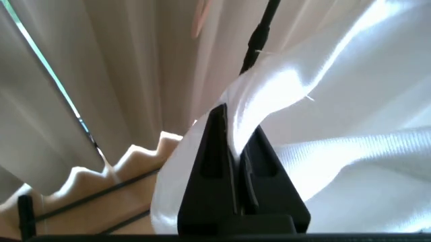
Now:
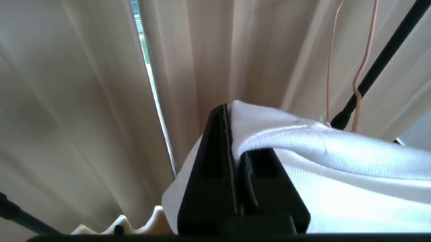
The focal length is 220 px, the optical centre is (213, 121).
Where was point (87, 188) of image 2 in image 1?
out of view
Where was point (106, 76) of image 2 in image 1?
out of view
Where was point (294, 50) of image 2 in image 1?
out of view
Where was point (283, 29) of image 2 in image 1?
out of view
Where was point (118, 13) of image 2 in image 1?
out of view
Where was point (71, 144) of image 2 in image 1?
out of view
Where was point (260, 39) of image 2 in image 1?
out of view
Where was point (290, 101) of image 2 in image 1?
[211, 25]
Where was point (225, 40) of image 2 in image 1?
out of view
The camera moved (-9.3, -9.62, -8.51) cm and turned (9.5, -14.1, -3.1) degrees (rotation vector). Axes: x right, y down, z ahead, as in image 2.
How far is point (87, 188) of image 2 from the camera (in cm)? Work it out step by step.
Same point in image 1: out of view, so can't triangulate
Estimated depth ≈ 75.4 cm
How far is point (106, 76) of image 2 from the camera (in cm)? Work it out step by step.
Same point in image 1: out of view, so can't triangulate
Estimated depth ≈ 49.4 cm
